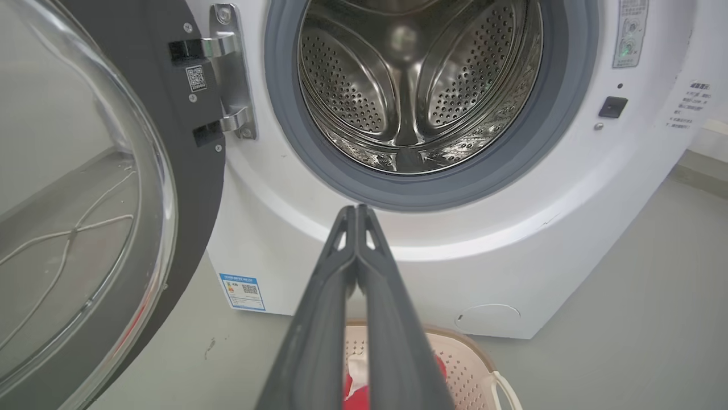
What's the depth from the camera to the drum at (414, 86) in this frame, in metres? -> 0.668 metres.
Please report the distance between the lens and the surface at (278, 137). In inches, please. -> 14.0 inches.
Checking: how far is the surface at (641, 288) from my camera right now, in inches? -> 26.9 inches.
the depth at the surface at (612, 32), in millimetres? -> 255 millimetres.
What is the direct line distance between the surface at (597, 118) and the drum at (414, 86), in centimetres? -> 42.6 centimetres.
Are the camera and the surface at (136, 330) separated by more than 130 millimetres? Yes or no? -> Yes.
